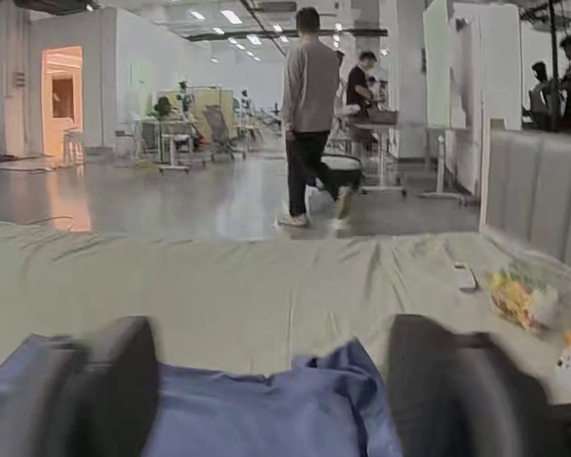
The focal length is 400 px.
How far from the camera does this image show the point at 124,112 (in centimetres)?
685.1

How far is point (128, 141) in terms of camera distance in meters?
6.886

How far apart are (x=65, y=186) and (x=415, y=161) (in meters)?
4.964

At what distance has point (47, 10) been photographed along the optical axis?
6013mm

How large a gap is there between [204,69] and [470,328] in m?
8.334

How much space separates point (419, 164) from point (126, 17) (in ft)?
19.915

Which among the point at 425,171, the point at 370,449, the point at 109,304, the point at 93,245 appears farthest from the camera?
the point at 425,171

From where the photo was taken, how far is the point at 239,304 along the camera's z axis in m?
0.858

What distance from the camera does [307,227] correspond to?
3.047 metres

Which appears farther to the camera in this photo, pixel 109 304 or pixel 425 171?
pixel 425 171

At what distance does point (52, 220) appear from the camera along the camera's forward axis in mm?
3182

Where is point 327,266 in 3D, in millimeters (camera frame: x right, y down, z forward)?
(112, 102, 1060)

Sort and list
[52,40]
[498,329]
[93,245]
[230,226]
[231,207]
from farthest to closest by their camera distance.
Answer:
[52,40]
[231,207]
[230,226]
[93,245]
[498,329]

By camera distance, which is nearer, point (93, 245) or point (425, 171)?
point (93, 245)

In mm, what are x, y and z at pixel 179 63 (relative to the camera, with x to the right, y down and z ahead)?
(-2294, -3477, 7723)

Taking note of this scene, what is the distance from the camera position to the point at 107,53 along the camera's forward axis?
21.348ft

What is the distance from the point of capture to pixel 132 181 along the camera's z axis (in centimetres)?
501.1

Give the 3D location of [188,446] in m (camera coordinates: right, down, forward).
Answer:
(-0.121, 0.289, 0.464)

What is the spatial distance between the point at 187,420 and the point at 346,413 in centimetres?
21.4

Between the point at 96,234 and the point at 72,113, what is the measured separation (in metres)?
7.028

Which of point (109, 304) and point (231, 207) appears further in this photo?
point (231, 207)

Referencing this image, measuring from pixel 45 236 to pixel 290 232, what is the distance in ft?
6.320

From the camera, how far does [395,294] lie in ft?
2.922
